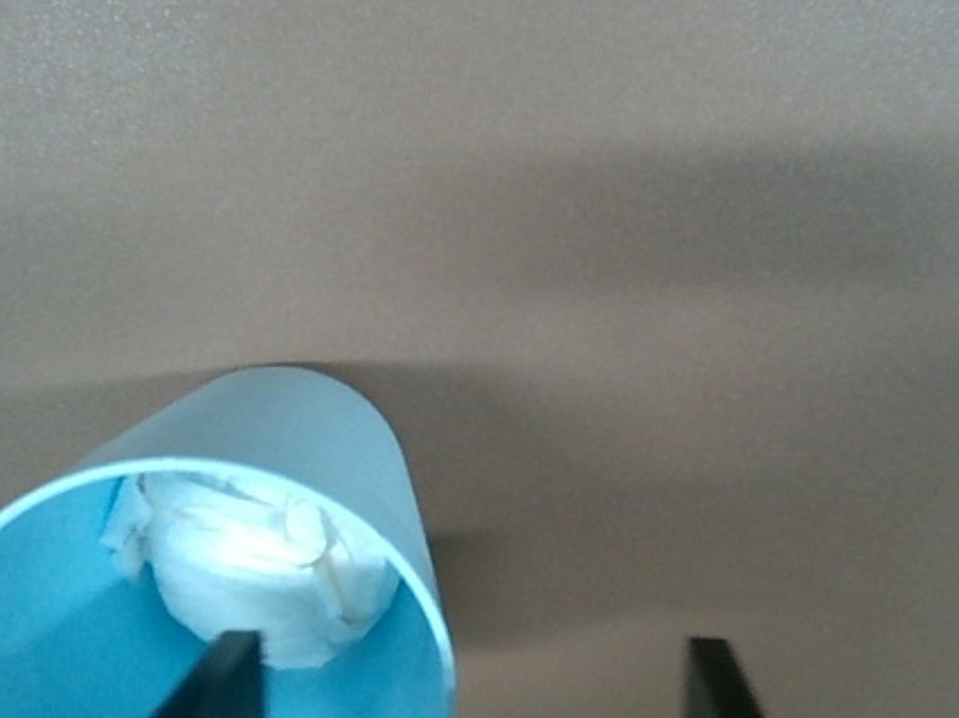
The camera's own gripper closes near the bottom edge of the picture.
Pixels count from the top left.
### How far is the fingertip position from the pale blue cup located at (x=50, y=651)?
0.075 m

